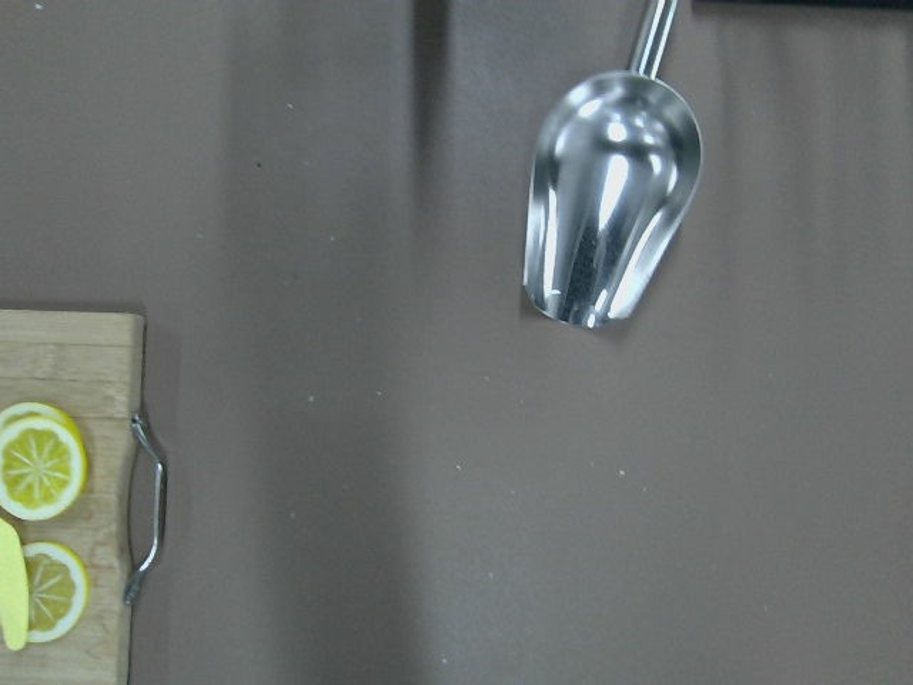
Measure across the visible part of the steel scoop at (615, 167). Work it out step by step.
Real span ≈ 19.3 cm
Edge pixels: (589, 327), (638, 37)
Apparent span = √((638 − 589)² + (327 − 37)²) = 294 px
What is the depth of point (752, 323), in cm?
41.9
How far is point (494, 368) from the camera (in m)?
0.419
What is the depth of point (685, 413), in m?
0.417
